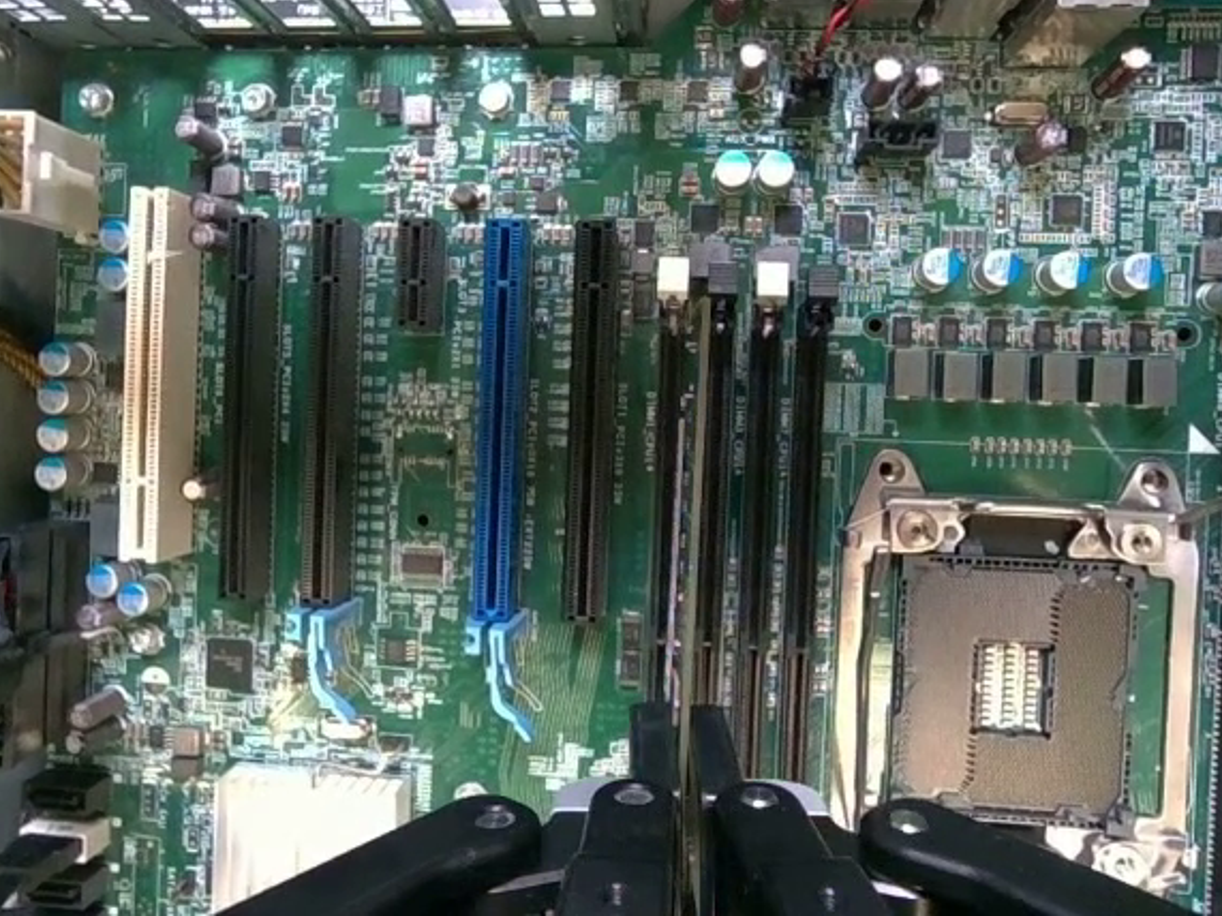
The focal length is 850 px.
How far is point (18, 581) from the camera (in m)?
0.18
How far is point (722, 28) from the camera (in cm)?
19.3
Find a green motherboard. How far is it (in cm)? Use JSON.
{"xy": [420, 467], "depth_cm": 20.0}
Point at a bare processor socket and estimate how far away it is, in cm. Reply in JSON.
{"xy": [1019, 681], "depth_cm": 18.6}
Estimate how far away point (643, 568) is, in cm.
19.5
